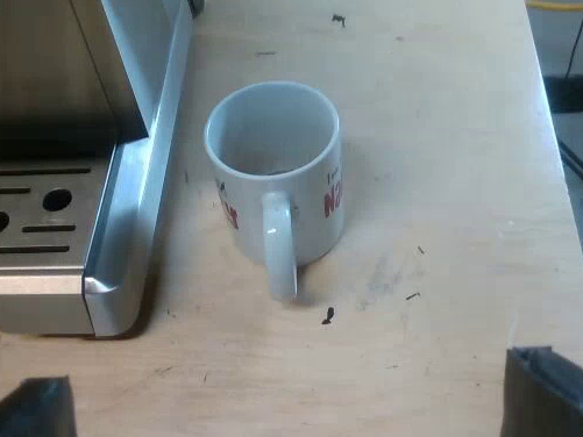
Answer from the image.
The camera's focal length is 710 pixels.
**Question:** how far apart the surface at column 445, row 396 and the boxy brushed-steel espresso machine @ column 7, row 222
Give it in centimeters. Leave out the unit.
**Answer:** 29.2

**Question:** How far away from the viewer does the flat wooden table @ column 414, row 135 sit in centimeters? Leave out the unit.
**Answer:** 54.0

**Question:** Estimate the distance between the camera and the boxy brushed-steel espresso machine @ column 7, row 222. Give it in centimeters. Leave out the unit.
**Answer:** 45.4

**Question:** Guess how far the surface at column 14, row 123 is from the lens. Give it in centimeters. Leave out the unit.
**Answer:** 48.1

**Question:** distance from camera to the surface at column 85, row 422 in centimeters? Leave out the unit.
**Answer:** 42.1

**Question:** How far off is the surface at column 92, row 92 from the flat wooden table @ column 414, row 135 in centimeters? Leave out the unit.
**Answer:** 23.5

